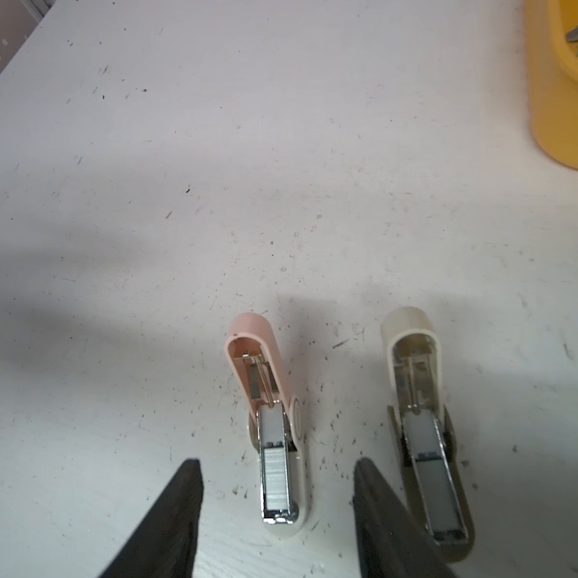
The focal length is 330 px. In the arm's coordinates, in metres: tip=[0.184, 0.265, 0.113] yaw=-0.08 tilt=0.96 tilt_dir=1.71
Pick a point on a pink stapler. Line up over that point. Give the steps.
Pink stapler: at (274, 439)
Spot straight below the gripper: (329, 467)
Gap right in the image ≈ -0.026 m
Gap up in the image ≈ 0.013 m
Image right, in the arm's axes = (cos(yaw), sin(yaw)) = (cos(-0.08), sin(-0.08)) = (0.997, -0.080)
Image up, in the arm's axes = (-sin(yaw), cos(yaw)) = (0.080, 0.997)
Move = gap right × image right + gap up × image up = -0.026 × (0.997, -0.080) + 0.013 × (0.080, 0.997) = (-0.025, 0.015) m
New position = tip + move = (0.184, 0.265) + (-0.025, 0.015) = (0.159, 0.280) m
Length of the move = √((-0.025)² + 0.015²) = 0.029 m
Already lined up (within 0.02 m)? 0.029 ≥ 0.02, so no
